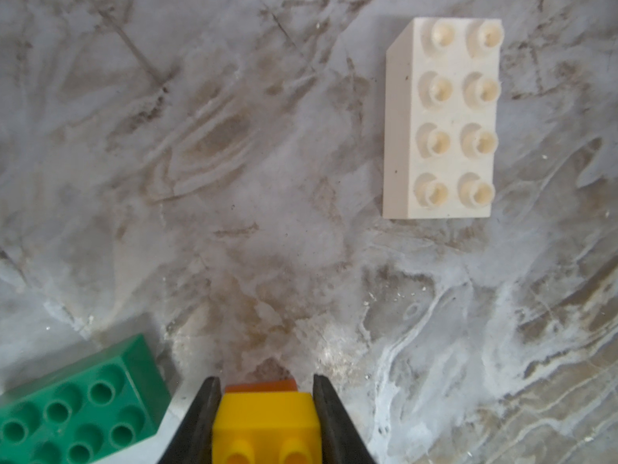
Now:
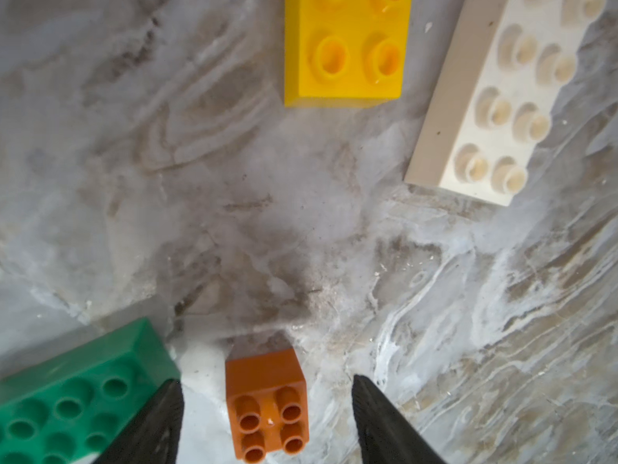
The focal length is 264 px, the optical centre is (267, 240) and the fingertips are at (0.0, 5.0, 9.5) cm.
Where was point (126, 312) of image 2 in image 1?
[122, 329]
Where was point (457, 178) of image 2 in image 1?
[422, 206]
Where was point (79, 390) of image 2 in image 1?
[70, 397]
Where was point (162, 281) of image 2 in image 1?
[157, 300]
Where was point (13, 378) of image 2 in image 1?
[17, 388]
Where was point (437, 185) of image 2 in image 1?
[406, 216]
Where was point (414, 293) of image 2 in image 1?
[410, 326]
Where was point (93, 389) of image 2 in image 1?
[81, 396]
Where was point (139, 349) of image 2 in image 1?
[129, 361]
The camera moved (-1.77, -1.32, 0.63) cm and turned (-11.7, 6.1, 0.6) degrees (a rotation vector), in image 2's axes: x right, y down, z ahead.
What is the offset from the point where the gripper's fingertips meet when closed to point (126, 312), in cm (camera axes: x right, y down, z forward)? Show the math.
Same point in image 1: (122, 329)
Lens distortion: small
Without the rotation = (122, 329) rotated by (11.7, -6.1, -0.6) degrees = (92, 278)
Disparity in x = 92 − 126 = -34 px
Pixels from centre = 92 − 267 = -175 px
Depth = (focal length × move right − pixels from centre × move ahead) ÷ disparity = (264 × (-1.77) − (-175) × 0.63) ÷ (-34) = (-467.28 − (-110.25)) ÷ (-34) = -357.03 ÷ (-34) = 10.5 cm
Right of the camera ≈ -5.6 cm
Down from the camera ≈ 2.7 cm
Offset = (right, down, depth) − fingertips = (-5.6, 2.7, 10.5) − (0.0, 5.0, 9.5) = (-5.6, -2.3, 1.0) cm
Between the fingers? no
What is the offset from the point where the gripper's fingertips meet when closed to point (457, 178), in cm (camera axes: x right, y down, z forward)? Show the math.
Same point in image 1: (422, 206)
Lens distortion: small
Without the rotation = (422, 206) rotated by (11.7, -6.1, -0.6) degrees = (392, 151)
Disparity in x = 392 − 457 = -65 px
Pixels from centre = 392 − 267 = 125 px
Depth = (focal length × move right − pixels from centre × move ahead) ÷ disparity = (264 × (-1.77) − 125 × 0.63) ÷ (-65) = (-467.28 − 78.75) ÷ (-65) = -546.03 ÷ (-65) = 8.4 cm
Right of the camera ≈ 6.0 cm
Down from the camera ≈ -1.8 cm
Offset = (right, down, depth) − fingertips = (6.0, -1.8, 8.4) − (0.0, 5.0, 9.5) = (6.0, -6.8, -1.1) cm
Between the fingers? no
